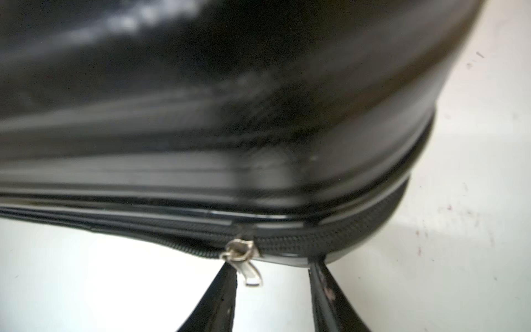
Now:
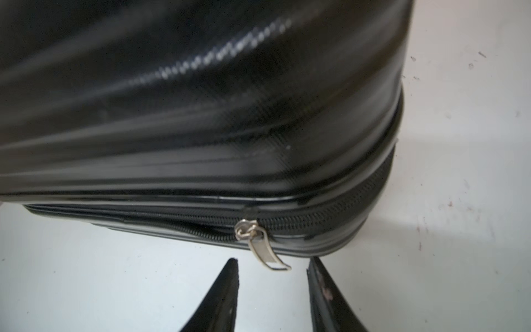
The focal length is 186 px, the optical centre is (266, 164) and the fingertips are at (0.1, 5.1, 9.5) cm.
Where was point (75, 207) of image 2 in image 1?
[30, 211]
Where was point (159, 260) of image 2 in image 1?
[137, 264]
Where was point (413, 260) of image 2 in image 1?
[412, 264]
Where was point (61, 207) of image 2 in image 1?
[15, 210]
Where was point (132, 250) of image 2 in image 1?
[105, 253]
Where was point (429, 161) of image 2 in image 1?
[428, 163]
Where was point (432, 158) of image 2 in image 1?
[431, 159]
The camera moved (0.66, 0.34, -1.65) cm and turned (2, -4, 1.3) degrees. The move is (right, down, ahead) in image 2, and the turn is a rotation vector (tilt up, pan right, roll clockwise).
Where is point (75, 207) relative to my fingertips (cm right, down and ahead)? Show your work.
Match in image 1: (30, 211)
Lens distortion: small
Corrected for the turn = (30, 211) rotated by (-2, 4, -1.3) degrees = (60, 219)
Parallax in x = 60 - 75 = -15 px
Pixels from centre = 60 - 266 = -206 px
Depth = (focal length * move right - pixels from centre * move ahead) / parallax = (186 * 0.66 - (-206) * (-1.65)) / (-15) = (122.76 - 339.9) / (-15) = -217.14 / (-15) = 14.5 cm
Right of the camera: about -15.0 cm
Down from the camera: about 3.2 cm
From the fingertips = (right, down, depth) - fingertips = (-15.0, 3.2, 14.5) - (0.1, 5.1, 9.5) = (-15.1, -1.9, 5.0) cm
If I closed now, would that point be between the fingertips? no
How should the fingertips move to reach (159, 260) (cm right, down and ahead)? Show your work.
Match in image 1: (137, 264)
Lens distortion: small
Corrected for the turn = (137, 264) rotated by (-2, 4, -1.3) degrees = (155, 271)
Parallax in y = 271 - 260 = 11 px
Pixels from centre = 271 - 164 = 107 px
Depth = (focal length * move down - pixels from centre * move ahead) / parallax = (186 * 0.34 - 107 * (-1.65)) / 11 = (63.24 - (-176.55)) / 11 = 239.79 / 11 = 21.8 cm
Right of the camera: about -12.7 cm
Down from the camera: about 10.6 cm
From the fingertips = (right, down, depth) - fingertips = (-12.7, 10.6, 21.8) - (0.1, 5.1, 9.5) = (-12.8, 5.5, 12.3) cm
If I closed now, would that point be between the fingertips? no
